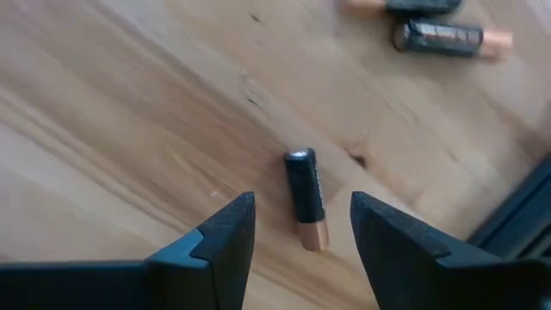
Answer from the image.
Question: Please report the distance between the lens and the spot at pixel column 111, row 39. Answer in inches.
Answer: 4.2 inches.

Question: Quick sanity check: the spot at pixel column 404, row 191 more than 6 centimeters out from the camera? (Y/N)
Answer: Y.

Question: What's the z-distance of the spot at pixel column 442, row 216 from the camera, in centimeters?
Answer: 15.9 centimeters.

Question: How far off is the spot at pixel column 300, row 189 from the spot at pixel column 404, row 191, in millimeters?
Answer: 61 millimeters.

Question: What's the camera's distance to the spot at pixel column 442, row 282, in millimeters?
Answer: 56 millimeters.

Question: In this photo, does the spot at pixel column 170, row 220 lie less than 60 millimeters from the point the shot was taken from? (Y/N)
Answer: N.

